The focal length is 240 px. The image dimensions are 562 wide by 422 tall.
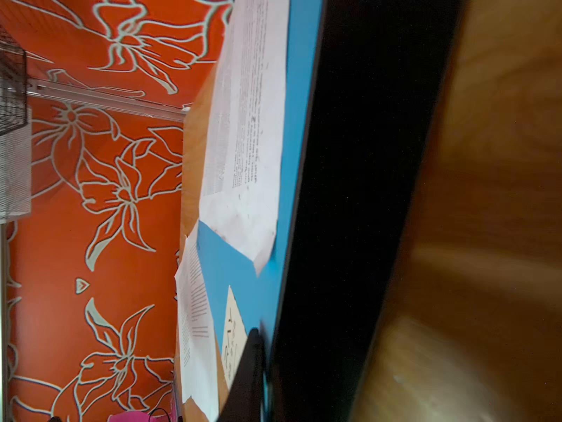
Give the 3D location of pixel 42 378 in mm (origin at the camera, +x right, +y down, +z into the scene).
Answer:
(-653, 428, 616)

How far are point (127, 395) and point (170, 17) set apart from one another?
3.112ft

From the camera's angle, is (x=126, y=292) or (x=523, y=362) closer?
(x=523, y=362)

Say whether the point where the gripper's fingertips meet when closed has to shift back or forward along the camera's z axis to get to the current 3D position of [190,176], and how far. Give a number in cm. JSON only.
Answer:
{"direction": "forward", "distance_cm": 45.1}

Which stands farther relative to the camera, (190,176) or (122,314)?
(122,314)

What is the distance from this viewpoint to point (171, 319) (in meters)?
0.767

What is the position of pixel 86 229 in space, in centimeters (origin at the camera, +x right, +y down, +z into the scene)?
(-55.0, 4.8, 63.1)

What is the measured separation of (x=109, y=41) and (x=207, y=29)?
188 mm

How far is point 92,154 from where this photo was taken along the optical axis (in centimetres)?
62.1

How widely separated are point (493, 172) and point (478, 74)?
2.9 centimetres

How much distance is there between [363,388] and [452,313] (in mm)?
55

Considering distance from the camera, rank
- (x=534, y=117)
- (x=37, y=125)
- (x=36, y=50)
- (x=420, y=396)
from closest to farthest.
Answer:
(x=534, y=117) < (x=420, y=396) < (x=36, y=50) < (x=37, y=125)

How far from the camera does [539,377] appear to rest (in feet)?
0.209

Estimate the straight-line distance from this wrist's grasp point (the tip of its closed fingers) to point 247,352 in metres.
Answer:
0.018

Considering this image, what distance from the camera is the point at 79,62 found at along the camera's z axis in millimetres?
446

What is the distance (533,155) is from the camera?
6.5 centimetres

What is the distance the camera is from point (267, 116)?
0.113 m

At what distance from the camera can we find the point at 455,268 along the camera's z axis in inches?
3.13

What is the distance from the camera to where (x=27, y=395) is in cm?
60.3

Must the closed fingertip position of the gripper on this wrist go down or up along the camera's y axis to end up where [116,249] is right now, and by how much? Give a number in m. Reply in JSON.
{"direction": "down", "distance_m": 0.057}

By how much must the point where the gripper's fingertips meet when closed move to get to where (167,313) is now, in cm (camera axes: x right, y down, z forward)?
(-36.7, 26.6, 66.3)

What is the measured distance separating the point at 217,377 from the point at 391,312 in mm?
296

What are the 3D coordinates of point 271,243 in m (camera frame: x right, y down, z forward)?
(-0.005, 0.013, 0.105)

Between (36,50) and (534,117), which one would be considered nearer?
(534,117)

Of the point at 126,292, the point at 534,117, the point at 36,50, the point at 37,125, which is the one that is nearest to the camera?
the point at 534,117

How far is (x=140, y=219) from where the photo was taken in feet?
2.277

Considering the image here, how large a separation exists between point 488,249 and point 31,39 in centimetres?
64.3
